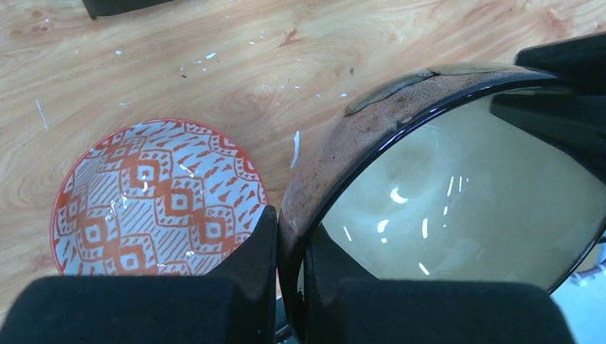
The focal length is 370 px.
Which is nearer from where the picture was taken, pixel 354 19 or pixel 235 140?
pixel 235 140

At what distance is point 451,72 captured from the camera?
10.8cm

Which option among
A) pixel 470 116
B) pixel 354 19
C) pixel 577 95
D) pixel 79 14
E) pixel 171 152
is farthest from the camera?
pixel 354 19

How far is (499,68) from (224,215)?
19.4 centimetres

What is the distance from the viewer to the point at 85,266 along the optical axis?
19.5 centimetres

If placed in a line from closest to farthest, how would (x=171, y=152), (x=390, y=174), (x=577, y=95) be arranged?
(x=577, y=95) < (x=390, y=174) < (x=171, y=152)

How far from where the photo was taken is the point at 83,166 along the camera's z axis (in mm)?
182

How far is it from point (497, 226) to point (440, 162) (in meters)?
0.039

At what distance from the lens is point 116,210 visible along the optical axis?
0.225 metres

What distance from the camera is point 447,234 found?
171 mm

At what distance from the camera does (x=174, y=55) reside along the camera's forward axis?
28.9 centimetres

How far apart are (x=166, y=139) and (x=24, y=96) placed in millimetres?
124

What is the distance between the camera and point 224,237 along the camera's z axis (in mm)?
250

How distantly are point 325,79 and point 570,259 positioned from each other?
239mm

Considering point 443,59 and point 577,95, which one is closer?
point 577,95

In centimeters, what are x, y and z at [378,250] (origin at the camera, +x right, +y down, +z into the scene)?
(3.4, 3.6, 16.7)

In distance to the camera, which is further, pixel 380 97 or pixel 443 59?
pixel 443 59

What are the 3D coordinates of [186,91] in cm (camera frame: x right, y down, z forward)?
(-9.5, -6.5, 29.2)

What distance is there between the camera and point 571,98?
10.3cm

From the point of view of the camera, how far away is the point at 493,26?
420mm

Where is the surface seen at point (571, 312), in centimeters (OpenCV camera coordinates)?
(32.5, 17.0, 44.5)

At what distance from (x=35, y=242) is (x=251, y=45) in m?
0.224

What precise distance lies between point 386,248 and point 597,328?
0.470 m
